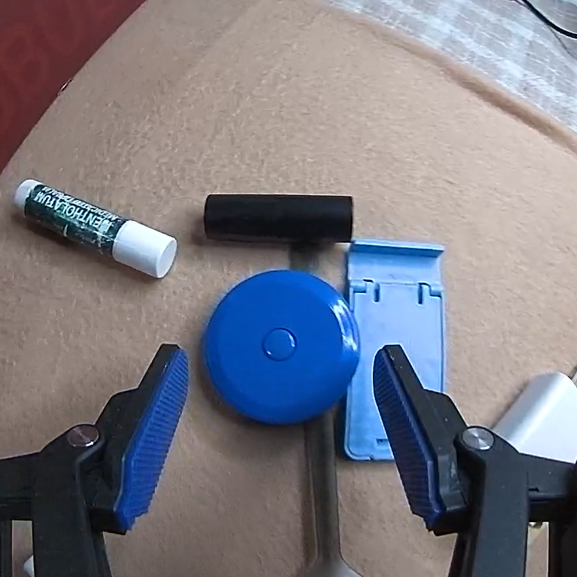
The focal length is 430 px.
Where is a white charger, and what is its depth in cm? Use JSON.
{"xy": [553, 423], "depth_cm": 11.6}
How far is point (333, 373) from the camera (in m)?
0.13
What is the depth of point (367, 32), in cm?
19.8
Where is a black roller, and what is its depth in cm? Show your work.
Location: (232, 216)
Opposite edges: (204, 218), (352, 218)
Apparent span = 352 - 204 = 148 px
Physical span: about 5.1 cm
Depth = focal length * physical span / apparent span = 430 * 5.1 / 148 = 14.8 cm
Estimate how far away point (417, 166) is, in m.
0.17
